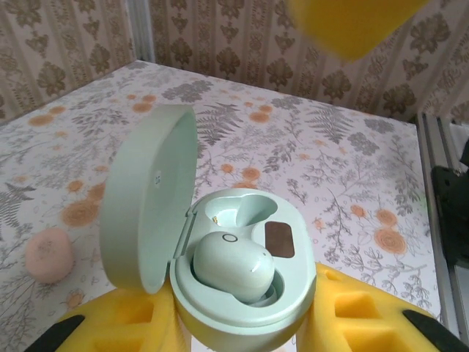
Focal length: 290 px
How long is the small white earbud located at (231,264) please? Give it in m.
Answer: 0.021 m
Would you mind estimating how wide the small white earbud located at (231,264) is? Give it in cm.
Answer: 1.4 cm
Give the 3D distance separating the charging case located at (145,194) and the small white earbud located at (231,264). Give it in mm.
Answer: 28 mm
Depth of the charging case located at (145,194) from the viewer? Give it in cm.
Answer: 5.2 cm
